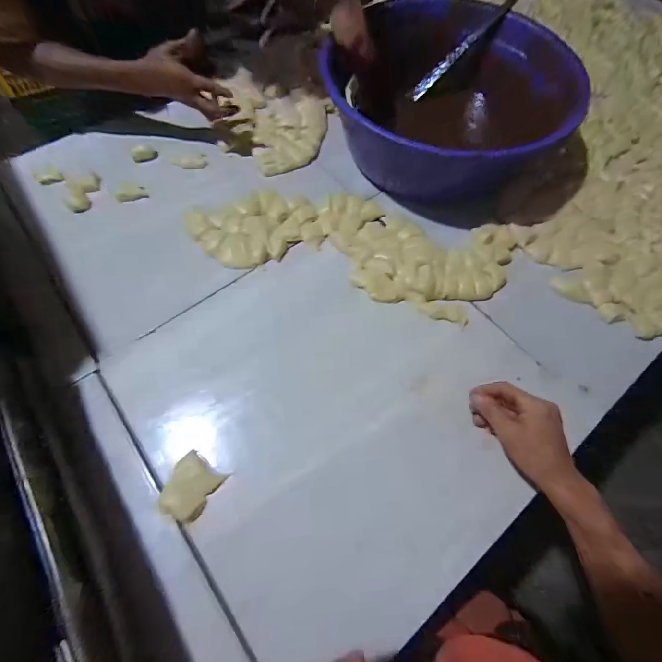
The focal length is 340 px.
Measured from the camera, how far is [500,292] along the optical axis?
54.3cm

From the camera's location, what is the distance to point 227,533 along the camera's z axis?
1.285 ft

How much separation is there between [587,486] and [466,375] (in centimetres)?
18.1

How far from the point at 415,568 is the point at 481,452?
0.506 ft

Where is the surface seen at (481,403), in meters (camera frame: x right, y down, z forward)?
(0.182, 0.088, 0.414)

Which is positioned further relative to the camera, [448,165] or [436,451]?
[448,165]

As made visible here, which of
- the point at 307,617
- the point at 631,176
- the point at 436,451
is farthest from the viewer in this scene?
the point at 631,176

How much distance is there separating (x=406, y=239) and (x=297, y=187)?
0.220m

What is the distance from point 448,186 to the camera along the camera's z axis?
0.613 metres

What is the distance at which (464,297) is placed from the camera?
20.96 inches

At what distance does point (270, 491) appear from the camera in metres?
0.407

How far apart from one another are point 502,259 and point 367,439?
363 mm

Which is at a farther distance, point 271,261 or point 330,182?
point 330,182

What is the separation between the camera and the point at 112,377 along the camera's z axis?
1.559 ft

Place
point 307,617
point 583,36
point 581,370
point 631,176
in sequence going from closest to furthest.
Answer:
point 307,617 < point 581,370 < point 631,176 < point 583,36

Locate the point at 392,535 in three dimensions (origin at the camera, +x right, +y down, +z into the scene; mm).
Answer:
(75, 245, 411)

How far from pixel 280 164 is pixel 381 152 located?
0.190 m

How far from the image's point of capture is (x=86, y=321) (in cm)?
51.0

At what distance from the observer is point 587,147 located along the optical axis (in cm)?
67.8

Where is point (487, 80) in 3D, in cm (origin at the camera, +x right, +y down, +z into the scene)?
(31.7, -50.6, 69.4)

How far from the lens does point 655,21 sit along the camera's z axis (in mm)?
882

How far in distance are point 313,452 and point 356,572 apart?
0.457 feet

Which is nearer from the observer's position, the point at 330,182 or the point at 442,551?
the point at 442,551
